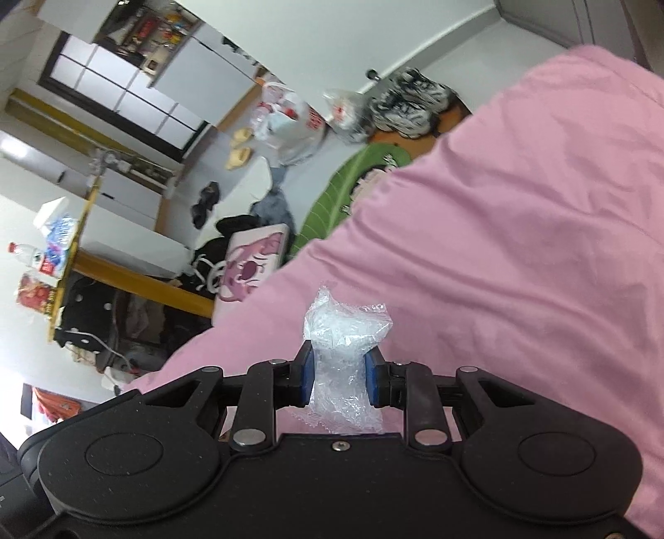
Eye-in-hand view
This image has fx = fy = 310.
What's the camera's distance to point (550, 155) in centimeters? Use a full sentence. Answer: The camera sees point (550, 155) at a depth of 17.1 cm.
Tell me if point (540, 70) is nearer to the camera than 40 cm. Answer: Yes
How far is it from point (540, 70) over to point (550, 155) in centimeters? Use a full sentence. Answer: Point (540, 70) and point (550, 155) sit about 10.4 cm from each other.
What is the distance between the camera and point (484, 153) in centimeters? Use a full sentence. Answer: In camera coordinates, point (484, 153) has a depth of 20.9 cm.
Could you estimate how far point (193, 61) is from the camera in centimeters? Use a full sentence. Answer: Point (193, 61) lies at roughly 151.8 cm from the camera.
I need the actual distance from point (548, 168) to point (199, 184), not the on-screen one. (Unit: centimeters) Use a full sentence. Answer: Point (548, 168) and point (199, 184) are 219.4 cm apart.
